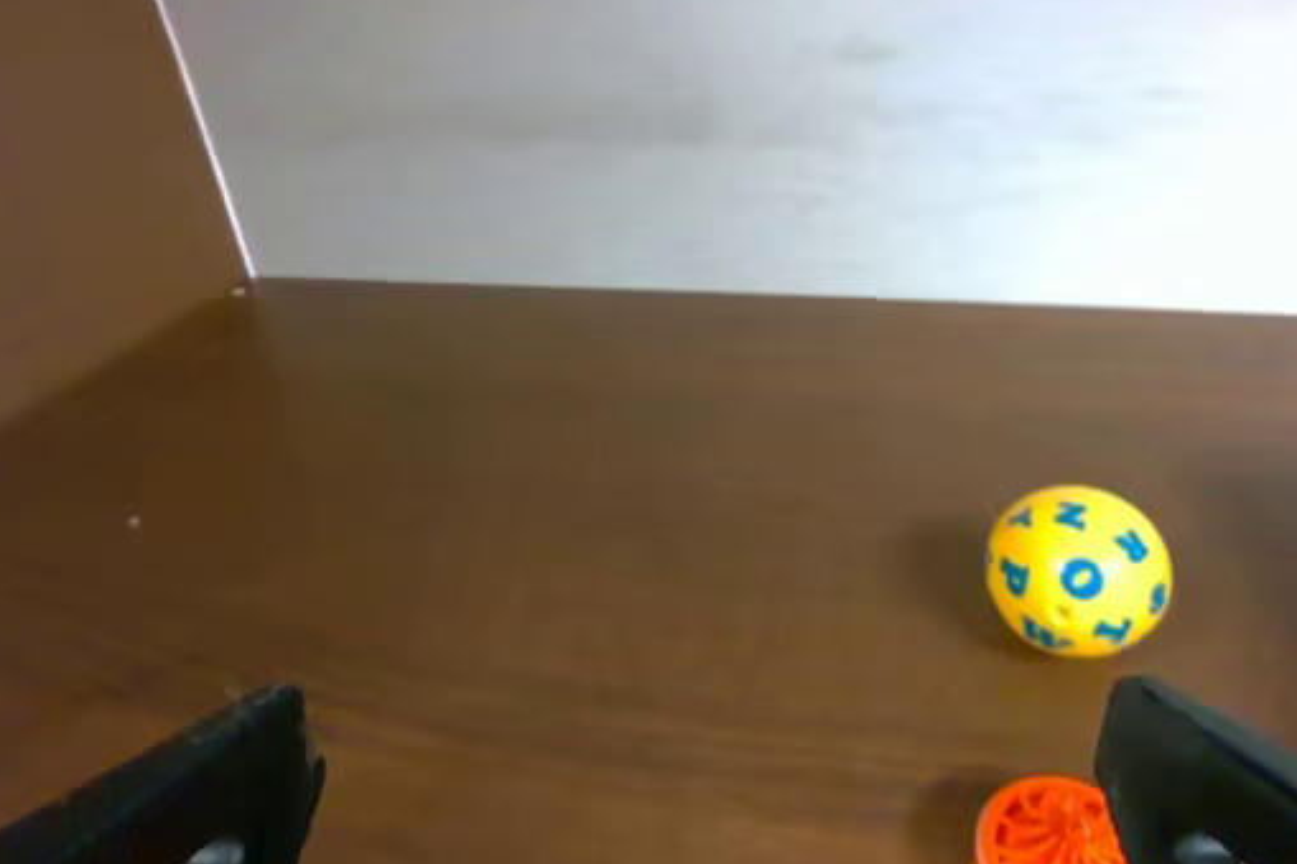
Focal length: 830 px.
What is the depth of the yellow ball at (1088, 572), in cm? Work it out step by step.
Physical span ≈ 6.2 cm
Edge pixels: (987, 572), (1170, 572)
Span in pixels = 1170 − 987 = 183 px
Depth = focal length × physical span / span in pixels = 830 × 6.2 / 183 = 28.1 cm
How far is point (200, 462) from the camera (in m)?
0.47
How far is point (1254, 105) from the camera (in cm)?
50.8
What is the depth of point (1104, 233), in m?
0.56
